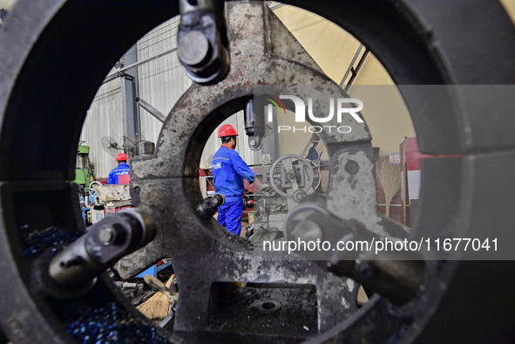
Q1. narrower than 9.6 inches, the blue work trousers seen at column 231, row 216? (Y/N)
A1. N.

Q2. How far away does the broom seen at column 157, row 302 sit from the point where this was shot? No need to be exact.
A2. Around 245 centimeters.

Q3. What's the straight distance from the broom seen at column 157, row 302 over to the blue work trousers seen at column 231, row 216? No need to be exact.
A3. I'd say 139 centimeters.

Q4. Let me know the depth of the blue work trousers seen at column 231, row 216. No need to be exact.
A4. Close to 365 centimeters.

